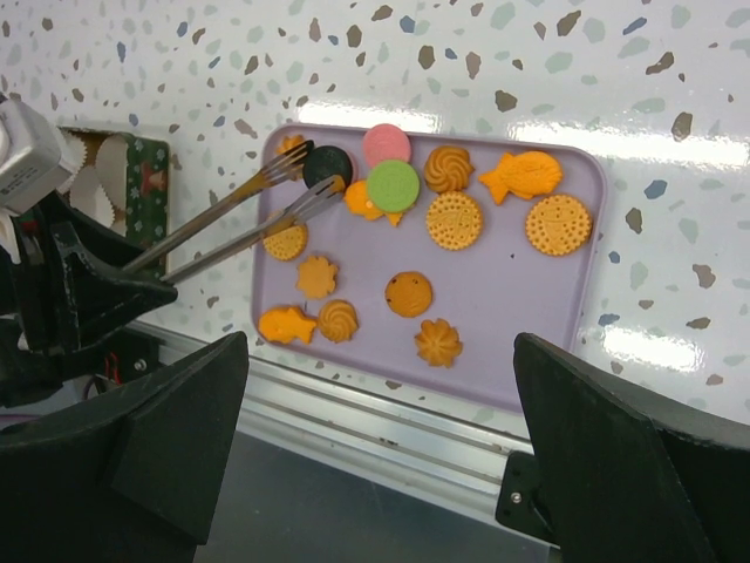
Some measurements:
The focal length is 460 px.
- Does the pink round @ (387, 143) need to move down or up in the image so that it reaches the lilac tray @ (498, 290)?
- down
- what side of the lilac tray @ (498, 290) is the gripper on, horizontally speaking, in this image?
- left
- in the photo, does the green round @ (391, 181) have to go down or up to get to the lilac tray @ (498, 290)?
- down
- Would going 500 mm forward leave the gripper's fingertips short of the green round @ (391, 181)?
- no
